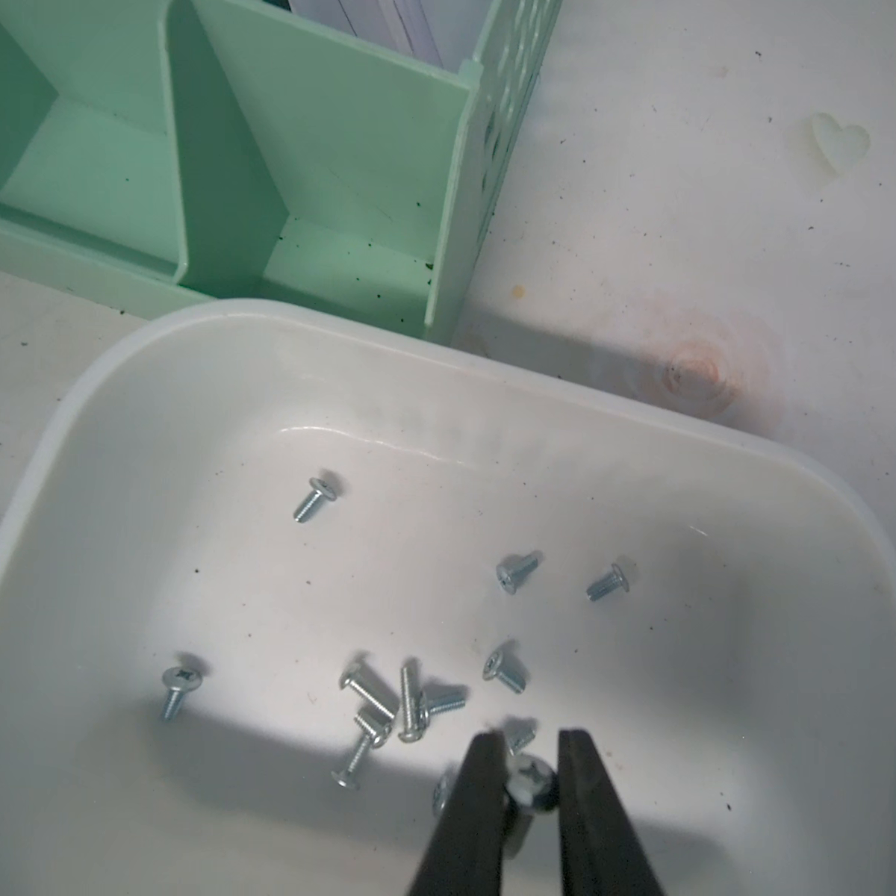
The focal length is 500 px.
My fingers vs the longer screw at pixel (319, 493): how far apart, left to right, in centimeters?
Should be 7.9 centimeters to the left.
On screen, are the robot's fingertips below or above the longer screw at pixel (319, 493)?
In the picture, the robot's fingertips are below the longer screw at pixel (319, 493).
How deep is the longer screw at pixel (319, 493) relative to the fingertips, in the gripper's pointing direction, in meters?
0.111 meters from the fingertips.
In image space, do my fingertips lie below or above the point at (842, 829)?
In the shot, the fingertips are above the point at (842, 829).
